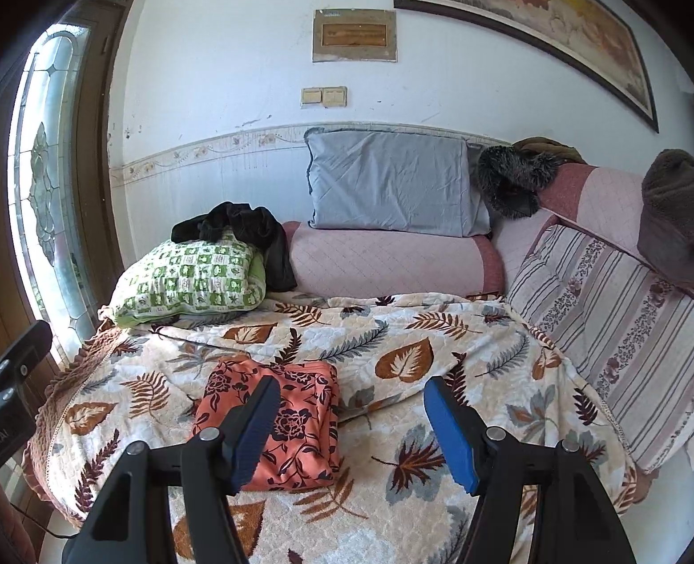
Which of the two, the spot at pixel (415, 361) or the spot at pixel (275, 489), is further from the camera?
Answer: spot at pixel (415, 361)
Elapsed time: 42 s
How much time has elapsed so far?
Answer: So far, 42 seconds have elapsed.
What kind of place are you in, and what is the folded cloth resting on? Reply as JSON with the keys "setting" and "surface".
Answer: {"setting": "a room in a home", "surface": "a cream bedspread with a leaf print"}
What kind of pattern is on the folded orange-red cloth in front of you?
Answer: It has a dark floral pattern with flowers and curling stems.
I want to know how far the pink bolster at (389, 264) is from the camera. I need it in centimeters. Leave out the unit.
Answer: 82.6
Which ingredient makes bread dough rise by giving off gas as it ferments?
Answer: Yeast
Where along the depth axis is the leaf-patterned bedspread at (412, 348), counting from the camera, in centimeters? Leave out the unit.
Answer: 62.5
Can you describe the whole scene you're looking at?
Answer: I see a room with pale walls, a framed picture and a tall decorative glass panel on the left. Cushions, bolsters and some dark fuzzy items are piled around the back and right of a wide padded area covered with a patterned spread. Two dark gripper arms with blue inner pads reach in from the bottom, near a folded cloth.
